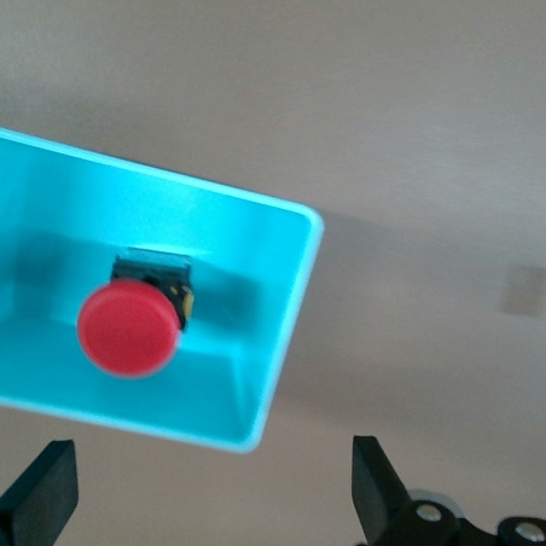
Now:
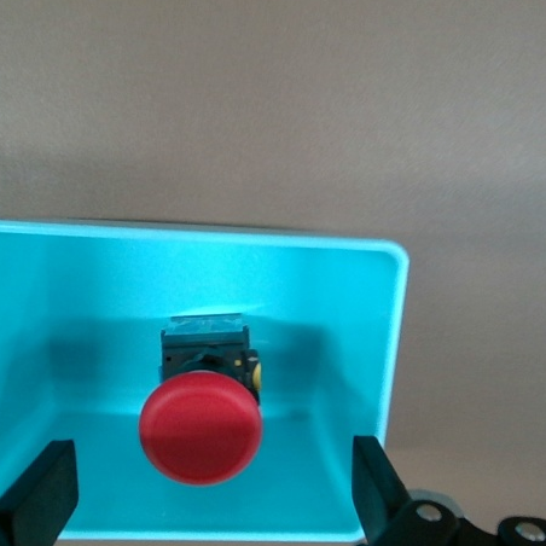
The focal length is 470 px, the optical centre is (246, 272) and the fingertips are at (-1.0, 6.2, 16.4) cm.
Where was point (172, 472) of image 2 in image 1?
[97, 359]
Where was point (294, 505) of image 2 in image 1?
[197, 415]
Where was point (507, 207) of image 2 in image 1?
[432, 209]
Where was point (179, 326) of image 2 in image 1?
[132, 255]
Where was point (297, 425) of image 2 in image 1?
[219, 361]
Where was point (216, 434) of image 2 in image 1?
[139, 334]
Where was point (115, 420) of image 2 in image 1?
[63, 328]
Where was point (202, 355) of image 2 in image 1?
[144, 275]
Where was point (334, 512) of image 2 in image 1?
[228, 426]
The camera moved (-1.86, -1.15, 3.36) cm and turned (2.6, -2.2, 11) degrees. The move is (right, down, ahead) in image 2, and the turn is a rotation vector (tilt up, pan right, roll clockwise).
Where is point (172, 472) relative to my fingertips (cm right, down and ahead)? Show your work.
Same point in image 1: (97, 359)
Lens distortion: small
With the camera's turn undone = (97, 359) rotated by (-2.6, 2.2, -11) degrees = (136, 405)
Shift in y = 405 − 472 = -67 px
Pixels from centre = 405 − 272 = 133 px
Depth = (focal length × move down − pixels from centre × move ahead) / shift = (470 × (-1.15) − 133 × 3.36) / (-67) = (-540.5 − 446.88) / (-67) = -987.38 / (-67) = 14.7 cm
Right of the camera = (x − centre x) × depth / focal length = (172 − 246) × 14.7 / 470 = -2.3 cm
Down from the camera = (y − centre y) × depth / focal length = (472 − 272) × 14.7 / 470 = 6.3 cm
Offset = (right, down, depth) − fingertips = (-2.3, 6.3, 14.7) − (-1.0, 6.2, 16.4) = (-1.3, 0.1, -1.7) cm
If I closed now, would that point be between the fingertips? yes
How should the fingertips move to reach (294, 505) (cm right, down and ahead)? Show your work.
Same point in image 1: (197, 415)
Lens distortion: small
With the camera's turn undone = (197, 415) rotated by (-2.6, 2.2, -11) degrees = (245, 443)
Shift in y = 443 − 505 = -62 px
Pixels from centre = 443 − 272 = 171 px
Depth = (focal length × move down − pixels from centre × move ahead) / shift = (470 × (-1.15) − 171 × 3.36) / (-62) = (-540.5 − 574.56) / (-62) = -1115.06 / (-62) = 18.0 cm
Right of the camera = (x − centre x) × depth / focal length = (294 − 246) × 18.0 / 470 = 1.8 cm
Down from the camera = (y − centre y) × depth / focal length = (505 − 272) × 18.0 / 470 = 8.9 cm
Offset = (right, down, depth) − fingertips = (1.8, 8.9, 18.0) − (-1.0, 6.2, 16.4) = (2.8, 2.7, 1.6) cm
If I closed now, would that point be between the fingertips? no
